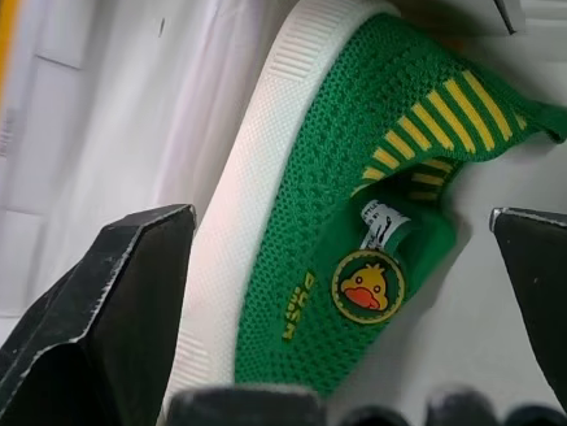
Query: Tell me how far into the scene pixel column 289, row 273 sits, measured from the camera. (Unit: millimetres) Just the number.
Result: 154
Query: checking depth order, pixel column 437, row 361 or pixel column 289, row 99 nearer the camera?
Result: pixel column 289, row 99
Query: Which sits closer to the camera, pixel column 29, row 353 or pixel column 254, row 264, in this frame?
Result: pixel column 29, row 353
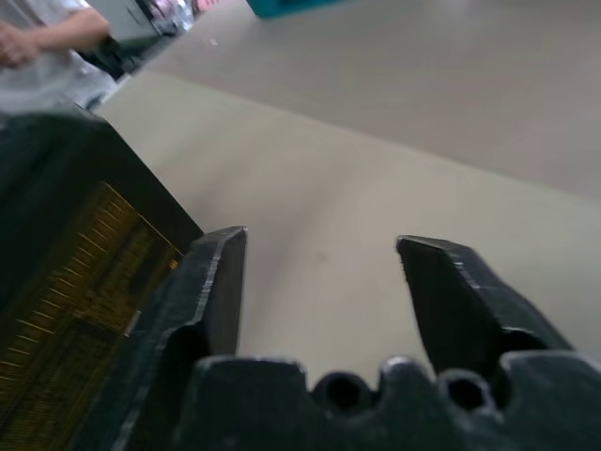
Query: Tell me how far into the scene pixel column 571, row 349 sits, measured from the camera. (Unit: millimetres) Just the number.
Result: 62
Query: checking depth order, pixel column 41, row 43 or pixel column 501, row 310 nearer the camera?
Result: pixel column 501, row 310
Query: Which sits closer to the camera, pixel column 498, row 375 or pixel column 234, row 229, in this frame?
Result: pixel column 498, row 375
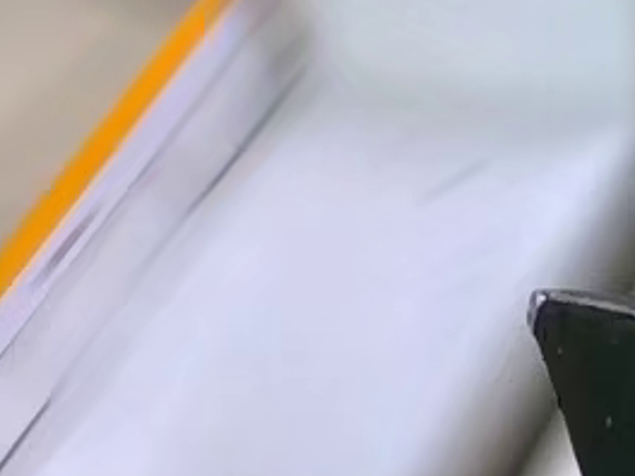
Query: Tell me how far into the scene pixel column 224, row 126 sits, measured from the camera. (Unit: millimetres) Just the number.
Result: 329
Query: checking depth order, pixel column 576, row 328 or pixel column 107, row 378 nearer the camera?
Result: pixel column 576, row 328
